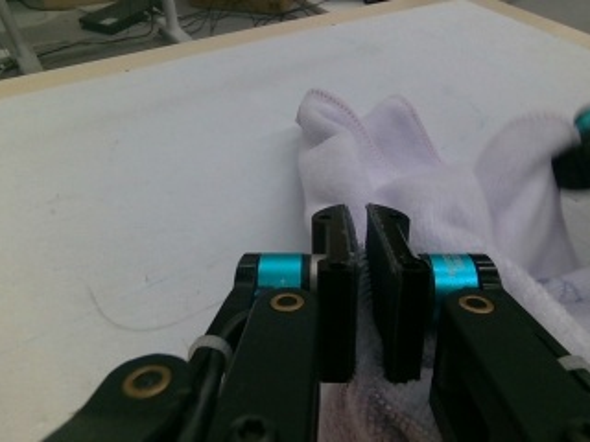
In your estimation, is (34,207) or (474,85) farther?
(474,85)

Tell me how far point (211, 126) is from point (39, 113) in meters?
0.12

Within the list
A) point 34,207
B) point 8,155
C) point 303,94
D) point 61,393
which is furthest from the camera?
point 303,94

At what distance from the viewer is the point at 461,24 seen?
412 millimetres

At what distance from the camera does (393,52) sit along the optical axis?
35.8 centimetres

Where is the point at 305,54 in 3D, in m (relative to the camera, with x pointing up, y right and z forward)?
(0.146, 0.009, 0.350)

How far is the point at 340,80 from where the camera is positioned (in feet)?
1.05

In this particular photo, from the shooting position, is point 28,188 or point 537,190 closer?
point 537,190

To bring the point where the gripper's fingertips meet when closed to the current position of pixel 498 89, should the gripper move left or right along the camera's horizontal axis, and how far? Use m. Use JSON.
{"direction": "right", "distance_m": 0.150}

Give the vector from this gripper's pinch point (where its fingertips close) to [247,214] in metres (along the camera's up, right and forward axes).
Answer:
(0.011, -0.041, 0.101)

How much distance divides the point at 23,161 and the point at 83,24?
204.2 cm

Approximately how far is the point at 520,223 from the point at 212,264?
0.14 meters

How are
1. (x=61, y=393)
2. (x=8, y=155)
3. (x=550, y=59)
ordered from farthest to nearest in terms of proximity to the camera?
(x=550, y=59), (x=8, y=155), (x=61, y=393)

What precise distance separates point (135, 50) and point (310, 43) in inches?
65.38

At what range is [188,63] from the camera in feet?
1.09

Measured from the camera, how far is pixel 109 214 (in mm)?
212

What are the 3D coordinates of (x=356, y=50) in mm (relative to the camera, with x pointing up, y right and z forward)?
(154, 56, 357)

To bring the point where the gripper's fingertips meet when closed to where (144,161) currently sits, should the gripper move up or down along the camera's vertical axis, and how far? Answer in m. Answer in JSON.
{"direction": "up", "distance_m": 0.043}

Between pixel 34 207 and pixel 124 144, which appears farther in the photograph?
pixel 124 144

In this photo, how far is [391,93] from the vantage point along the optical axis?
307mm

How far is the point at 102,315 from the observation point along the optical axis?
171 mm

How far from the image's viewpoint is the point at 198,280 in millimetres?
184

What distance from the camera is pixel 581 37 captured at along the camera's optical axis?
0.43 metres

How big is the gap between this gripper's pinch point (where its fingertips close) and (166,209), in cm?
13.3

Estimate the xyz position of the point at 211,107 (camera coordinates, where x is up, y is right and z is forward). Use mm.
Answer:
(80, -58, 285)

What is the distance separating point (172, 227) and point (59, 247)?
0.170ft

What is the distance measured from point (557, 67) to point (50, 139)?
16.20 inches
